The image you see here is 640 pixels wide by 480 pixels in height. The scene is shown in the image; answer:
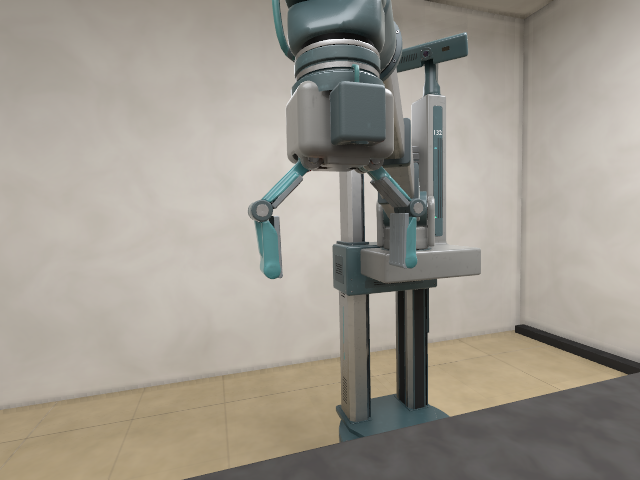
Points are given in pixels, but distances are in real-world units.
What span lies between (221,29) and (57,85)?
96.4 centimetres

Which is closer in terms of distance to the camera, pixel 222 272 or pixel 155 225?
pixel 155 225

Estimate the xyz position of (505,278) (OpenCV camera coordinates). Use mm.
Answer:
(1547, 321, 2863)

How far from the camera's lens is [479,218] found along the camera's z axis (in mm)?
2749

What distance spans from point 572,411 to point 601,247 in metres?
2.413

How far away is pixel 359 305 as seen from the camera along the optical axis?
1217 millimetres

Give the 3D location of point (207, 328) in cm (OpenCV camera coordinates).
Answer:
(-71.0, 55.9, 216.8)

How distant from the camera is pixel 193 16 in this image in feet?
6.700

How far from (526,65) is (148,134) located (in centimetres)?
288.2

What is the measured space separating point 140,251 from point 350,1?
2112 millimetres

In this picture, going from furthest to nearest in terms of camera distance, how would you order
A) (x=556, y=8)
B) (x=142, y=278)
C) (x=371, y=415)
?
(x=556, y=8) > (x=142, y=278) > (x=371, y=415)

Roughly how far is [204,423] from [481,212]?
7.942 feet

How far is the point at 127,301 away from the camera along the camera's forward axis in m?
2.023

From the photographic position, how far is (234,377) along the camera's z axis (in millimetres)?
2178

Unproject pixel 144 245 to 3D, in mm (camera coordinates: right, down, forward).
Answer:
(-1039, 33, 2033)

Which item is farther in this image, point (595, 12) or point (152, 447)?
point (595, 12)

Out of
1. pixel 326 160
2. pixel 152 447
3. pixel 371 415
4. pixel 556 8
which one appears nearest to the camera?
pixel 326 160

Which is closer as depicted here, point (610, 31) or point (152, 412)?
point (152, 412)

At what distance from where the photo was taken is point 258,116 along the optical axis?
7.178 ft

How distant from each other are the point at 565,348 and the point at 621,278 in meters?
0.615

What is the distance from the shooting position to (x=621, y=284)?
218.9 cm

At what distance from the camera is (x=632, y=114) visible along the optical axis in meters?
2.091

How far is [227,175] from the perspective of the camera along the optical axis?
7.059 feet
